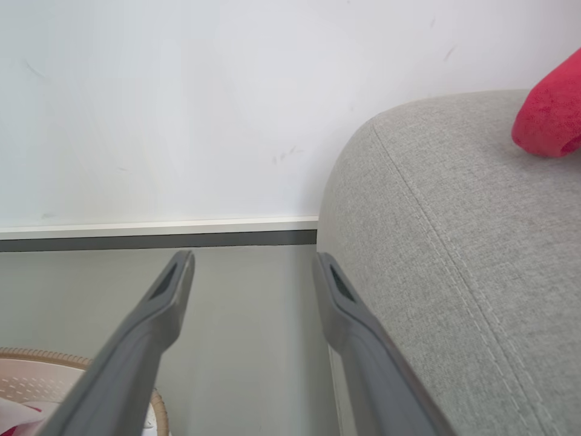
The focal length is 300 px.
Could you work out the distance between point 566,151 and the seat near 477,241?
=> 3.2 inches
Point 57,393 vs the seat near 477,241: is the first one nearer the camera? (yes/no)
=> no
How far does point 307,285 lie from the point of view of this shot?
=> 21.7 inches
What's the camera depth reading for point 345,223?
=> 11.1 inches
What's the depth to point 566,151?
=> 7.3 inches
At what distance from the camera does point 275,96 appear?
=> 17.6 inches
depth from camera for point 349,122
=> 19.0 inches
